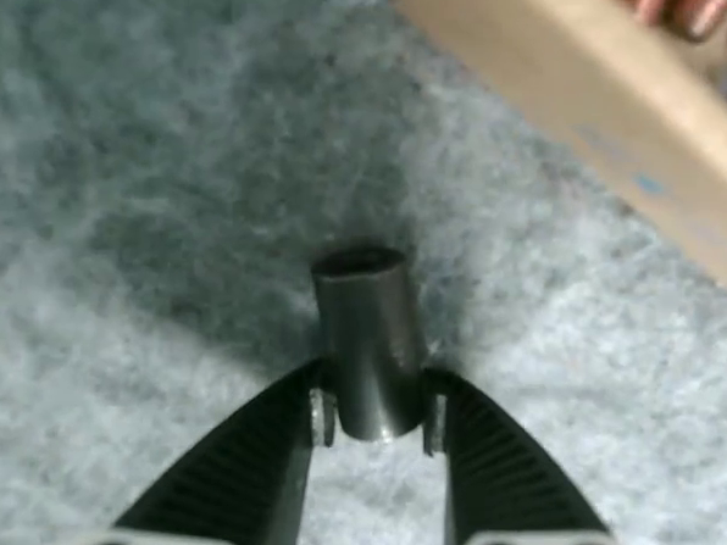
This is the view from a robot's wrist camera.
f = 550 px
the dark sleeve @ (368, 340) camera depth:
99 mm
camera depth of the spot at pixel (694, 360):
114 mm
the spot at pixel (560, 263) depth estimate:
107 mm
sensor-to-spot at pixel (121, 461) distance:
122 mm
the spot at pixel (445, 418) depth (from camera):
105 mm
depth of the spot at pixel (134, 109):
99 mm
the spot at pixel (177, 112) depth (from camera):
99 mm
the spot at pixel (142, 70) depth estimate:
97 mm
